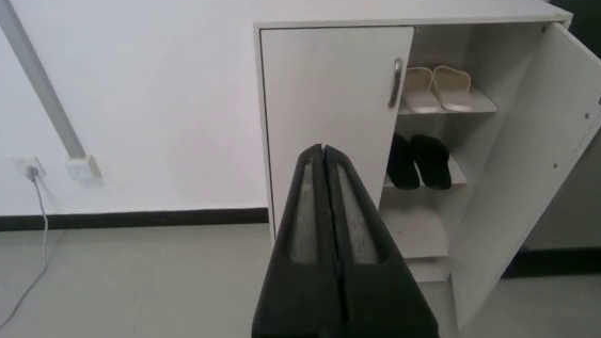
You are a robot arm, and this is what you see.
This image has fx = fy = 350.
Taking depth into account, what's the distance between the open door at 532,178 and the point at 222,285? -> 0.85 m
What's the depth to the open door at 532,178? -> 0.66 m
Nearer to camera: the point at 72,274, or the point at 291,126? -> The point at 291,126
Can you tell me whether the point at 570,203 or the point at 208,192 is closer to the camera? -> The point at 570,203
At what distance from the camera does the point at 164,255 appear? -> 1.14 m
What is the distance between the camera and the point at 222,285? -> 1.06 m
